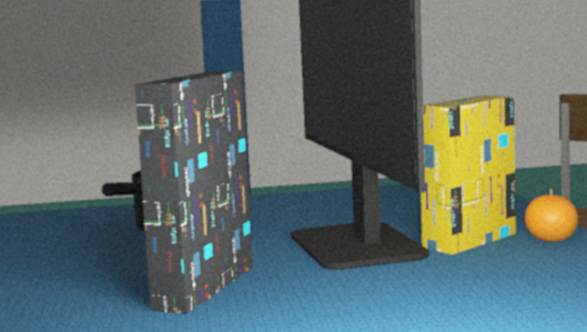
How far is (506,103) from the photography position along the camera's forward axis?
1327mm

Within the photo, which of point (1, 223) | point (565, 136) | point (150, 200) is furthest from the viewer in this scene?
point (565, 136)

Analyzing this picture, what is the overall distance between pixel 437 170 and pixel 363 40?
0.755 ft

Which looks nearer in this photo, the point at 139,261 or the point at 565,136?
the point at 139,261

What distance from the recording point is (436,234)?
1294mm

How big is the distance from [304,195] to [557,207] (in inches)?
22.98

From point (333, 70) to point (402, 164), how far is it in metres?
0.31

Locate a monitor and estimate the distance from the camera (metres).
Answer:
(364, 86), 1.222 metres

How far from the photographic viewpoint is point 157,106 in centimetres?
102.8

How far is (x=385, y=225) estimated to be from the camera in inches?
56.06

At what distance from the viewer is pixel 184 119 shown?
3.440ft

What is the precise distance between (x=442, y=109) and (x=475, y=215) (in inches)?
7.12

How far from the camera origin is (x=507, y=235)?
1364 mm

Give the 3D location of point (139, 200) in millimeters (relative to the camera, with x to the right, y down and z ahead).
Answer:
(-276, 62, 1493)

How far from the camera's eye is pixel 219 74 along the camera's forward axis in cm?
113.6

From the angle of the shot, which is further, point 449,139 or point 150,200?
point 449,139

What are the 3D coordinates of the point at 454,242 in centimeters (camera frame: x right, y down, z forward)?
(24.3, 11.5, 127.7)

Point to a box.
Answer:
(193, 187)

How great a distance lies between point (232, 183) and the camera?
1.18 m
